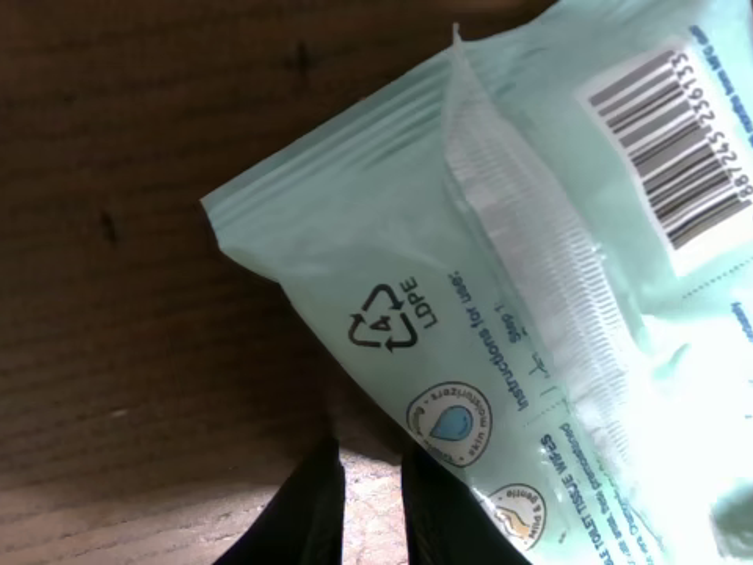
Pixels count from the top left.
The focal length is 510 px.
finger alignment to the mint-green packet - right 0.020 meters / up 0.049 meters
